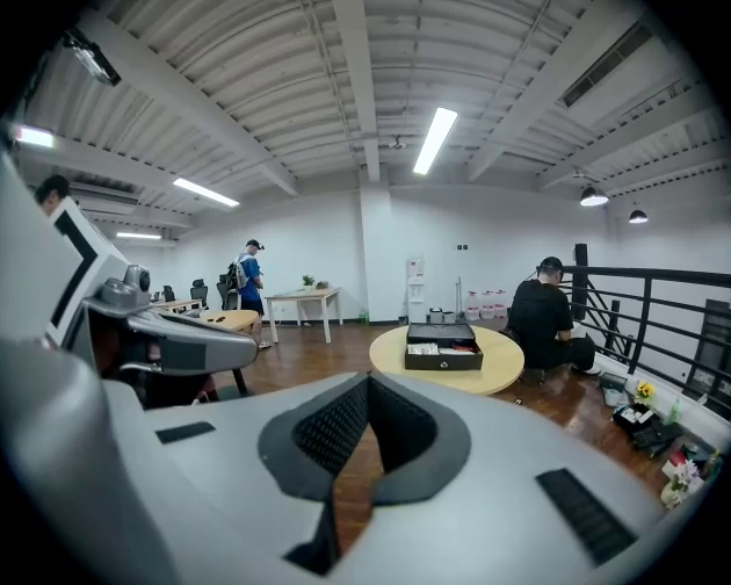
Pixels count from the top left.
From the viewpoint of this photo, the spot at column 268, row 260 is 3.43 m away.
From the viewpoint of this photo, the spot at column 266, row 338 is 2.77 m away.
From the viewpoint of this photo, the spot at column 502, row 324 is 2.51 m away.
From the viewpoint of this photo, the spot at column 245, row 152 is 1.62 m away.
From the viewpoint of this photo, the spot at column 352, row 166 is 2.84 m away.
